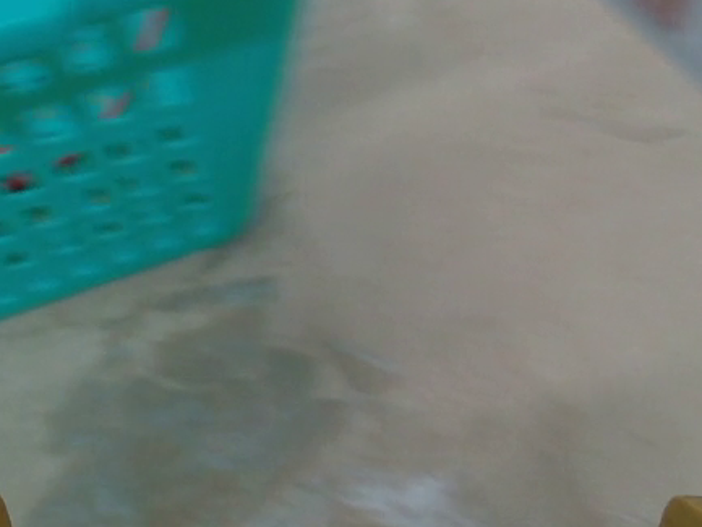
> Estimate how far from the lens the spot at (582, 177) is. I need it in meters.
0.203m
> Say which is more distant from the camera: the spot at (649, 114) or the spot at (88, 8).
the spot at (649, 114)
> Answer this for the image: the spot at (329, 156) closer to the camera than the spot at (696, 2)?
yes
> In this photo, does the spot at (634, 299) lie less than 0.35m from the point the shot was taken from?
yes
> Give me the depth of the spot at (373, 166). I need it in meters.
0.205m
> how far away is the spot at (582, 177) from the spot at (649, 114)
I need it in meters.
0.040m
